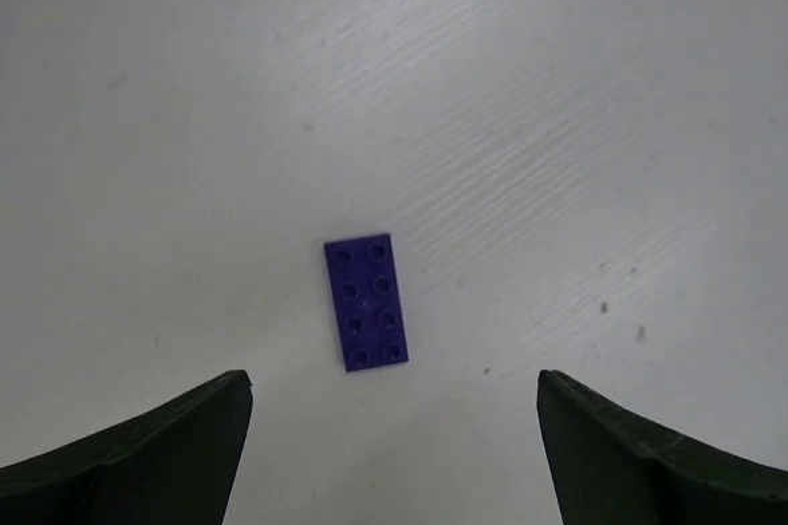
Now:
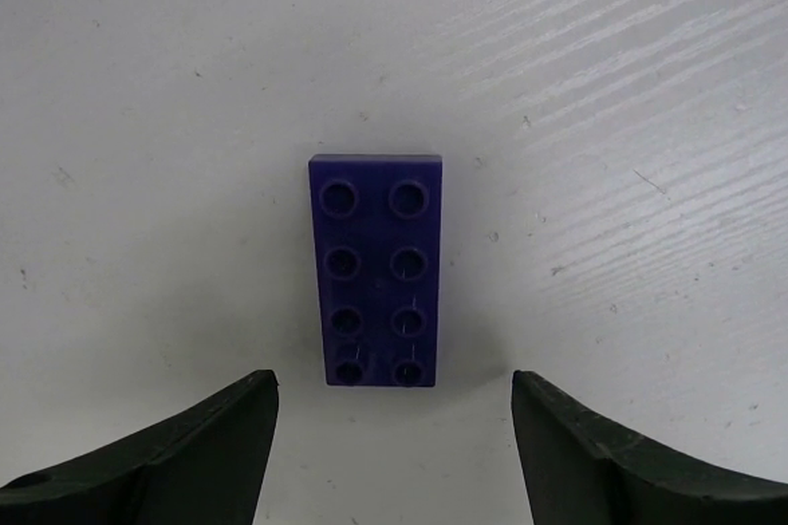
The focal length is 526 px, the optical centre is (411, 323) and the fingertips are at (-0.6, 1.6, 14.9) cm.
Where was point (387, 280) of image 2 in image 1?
[372, 298]
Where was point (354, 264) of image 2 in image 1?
[354, 291]
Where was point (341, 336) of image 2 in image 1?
[352, 335]
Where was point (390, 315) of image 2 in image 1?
[377, 318]
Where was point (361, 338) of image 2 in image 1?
[363, 335]
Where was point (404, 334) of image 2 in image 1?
[386, 328]
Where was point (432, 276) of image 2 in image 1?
[395, 290]
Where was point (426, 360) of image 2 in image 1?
[400, 343]
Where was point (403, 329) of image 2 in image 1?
[385, 325]
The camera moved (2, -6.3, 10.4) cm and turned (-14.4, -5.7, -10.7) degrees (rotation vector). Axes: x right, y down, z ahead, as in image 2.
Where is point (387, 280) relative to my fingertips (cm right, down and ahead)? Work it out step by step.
Match in image 1: (372, 298)
Lens distortion: small
Without the rotation = (372, 298) rotated by (14.4, 5.7, 10.7) degrees = (442, 160)
Parallax in y = 160 - 280 = -120 px
Pixels from centre = 160 - 323 = -163 px
Depth = (focal length × move down - pixels from centre × move ahead) / parallax = (526 × (-6.3) - (-163) × 10.4) / (-120) = (-3313.8 - (-1695.2)) / (-120) = -1618.6 / (-120) = 13.5 cm
Right of the camera = (x - centre x) × depth / focal length = (387 - 411) × 13.5 / 526 = -0.6 cm
Down from the camera = (y - centre y) × depth / focal length = (280 - 323) × 13.5 / 526 = -1.1 cm
From the fingertips = (right, down, depth) - fingertips = (-0.6, -1.1, 13.5) - (-0.6, 1.6, 14.9) = (0.0, -2.7, -1.4) cm
Between the fingers? no
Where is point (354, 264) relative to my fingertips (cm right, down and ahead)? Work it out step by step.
Match in image 1: (354, 291)
Lens distortion: small
Without the rotation = (354, 291) rotated by (14.4, 5.7, 10.7) degrees = (425, 149)
Parallax in y = 149 - 264 = -115 px
Pixels from centre = 149 - 323 = -174 px
Depth = (focal length × move down - pixels from centre × move ahead) / parallax = (526 × (-6.3) - (-174) × 10.4) / (-115) = (-3313.8 - (-1809.6)) / (-115) = -1504.2 / (-115) = 13.1 cm
Right of the camera = (x - centre x) × depth / focal length = (354 - 411) × 13.1 / 526 = -1.4 cm
Down from the camera = (y - centre y) × depth / focal length = (264 - 323) × 13.1 / 526 = -1.5 cm
From the fingertips = (right, down, depth) - fingertips = (-1.4, -1.5, 13.1) - (-0.6, 1.6, 14.9) = (-0.8, -3.1, -1.8) cm
Between the fingers? no
